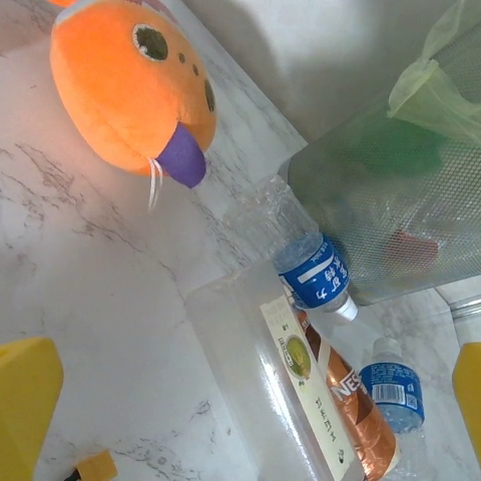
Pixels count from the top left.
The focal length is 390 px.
How far must the jaws travel forward to reach the level of the milky translucent bottle at x=269, y=217 (centimeters)? Digits only.
23.1
Give the lateral move that would center the gripper on the milky translucent bottle at x=269, y=217. Answer in centimeters. Digits only. Positive means right.
0.8
